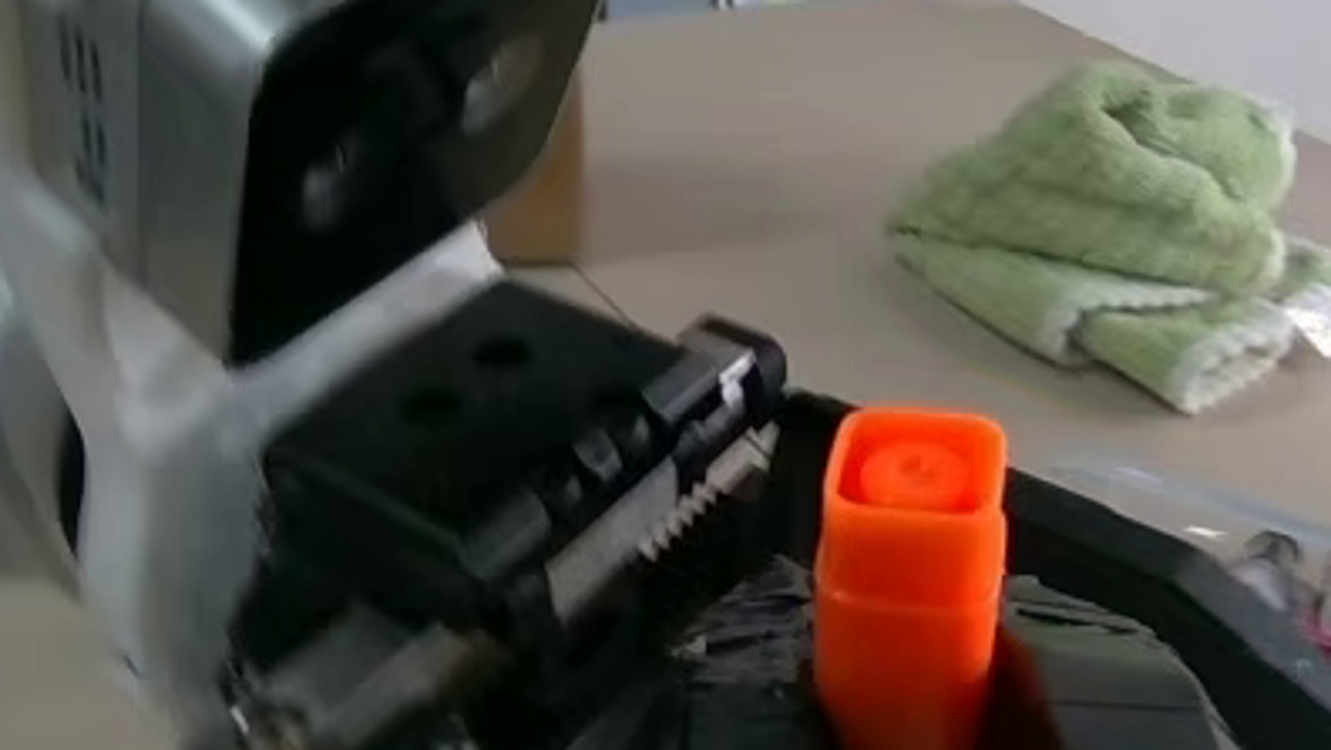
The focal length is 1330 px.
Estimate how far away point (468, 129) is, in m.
0.120
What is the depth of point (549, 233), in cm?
48.1
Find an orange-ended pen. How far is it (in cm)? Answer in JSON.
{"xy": [902, 657], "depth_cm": 7.8}
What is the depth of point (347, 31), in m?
0.091
